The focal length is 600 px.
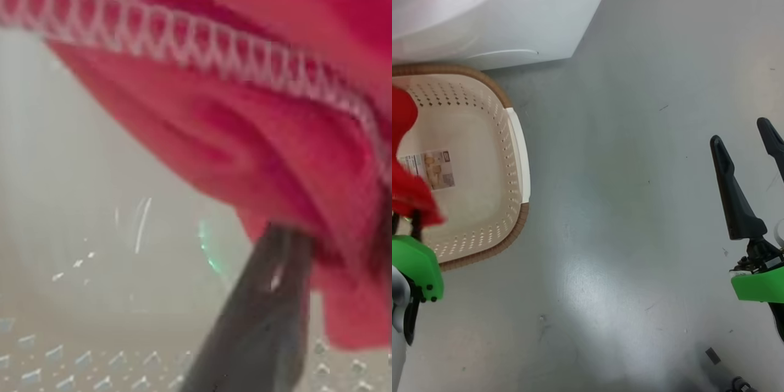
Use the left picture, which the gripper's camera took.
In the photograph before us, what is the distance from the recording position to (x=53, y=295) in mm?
257

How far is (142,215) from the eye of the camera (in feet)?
0.834

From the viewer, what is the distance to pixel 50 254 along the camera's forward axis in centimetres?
25.9

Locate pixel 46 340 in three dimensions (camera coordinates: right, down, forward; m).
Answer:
(-0.052, 0.052, 0.245)

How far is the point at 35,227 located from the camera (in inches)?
10.23

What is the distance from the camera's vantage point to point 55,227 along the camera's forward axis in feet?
0.848

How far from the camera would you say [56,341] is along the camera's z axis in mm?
244

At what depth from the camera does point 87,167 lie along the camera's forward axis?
0.258m

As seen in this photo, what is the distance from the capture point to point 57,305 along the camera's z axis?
0.840ft

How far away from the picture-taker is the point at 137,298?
0.254 metres
